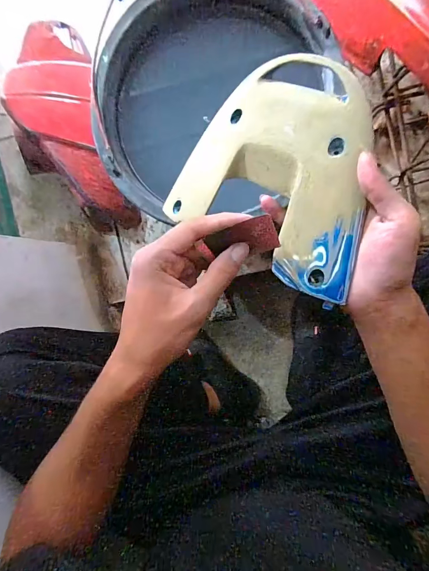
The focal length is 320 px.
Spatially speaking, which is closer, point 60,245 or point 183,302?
point 183,302

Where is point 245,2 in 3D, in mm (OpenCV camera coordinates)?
(40, -355, 411)

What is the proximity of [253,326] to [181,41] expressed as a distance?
51.6cm

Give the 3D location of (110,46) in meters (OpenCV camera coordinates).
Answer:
(-0.132, -0.306, 0.422)

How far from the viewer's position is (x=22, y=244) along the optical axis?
51.5cm

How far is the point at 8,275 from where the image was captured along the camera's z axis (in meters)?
0.468

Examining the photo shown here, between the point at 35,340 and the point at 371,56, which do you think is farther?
the point at 371,56

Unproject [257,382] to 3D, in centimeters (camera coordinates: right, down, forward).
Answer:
(9.7, 21.7, 71.1)

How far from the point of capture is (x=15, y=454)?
0.340m

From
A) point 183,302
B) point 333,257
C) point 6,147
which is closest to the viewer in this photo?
point 183,302

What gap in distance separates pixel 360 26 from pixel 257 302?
47.8 centimetres

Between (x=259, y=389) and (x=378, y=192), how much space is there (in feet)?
1.844

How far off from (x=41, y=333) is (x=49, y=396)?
0.243 feet

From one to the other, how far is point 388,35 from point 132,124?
0.341 meters

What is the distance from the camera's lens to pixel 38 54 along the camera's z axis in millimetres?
571

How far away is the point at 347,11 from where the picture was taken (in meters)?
0.414

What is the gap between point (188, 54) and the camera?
1.460 ft

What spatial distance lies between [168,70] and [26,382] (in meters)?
0.441

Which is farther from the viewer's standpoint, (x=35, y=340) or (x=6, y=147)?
(x=6, y=147)

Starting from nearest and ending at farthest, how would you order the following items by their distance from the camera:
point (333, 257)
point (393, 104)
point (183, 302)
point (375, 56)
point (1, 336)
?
1. point (183, 302)
2. point (333, 257)
3. point (1, 336)
4. point (375, 56)
5. point (393, 104)

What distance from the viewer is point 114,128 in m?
0.452

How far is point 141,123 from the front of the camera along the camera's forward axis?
47.1cm

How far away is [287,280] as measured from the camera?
0.281 meters
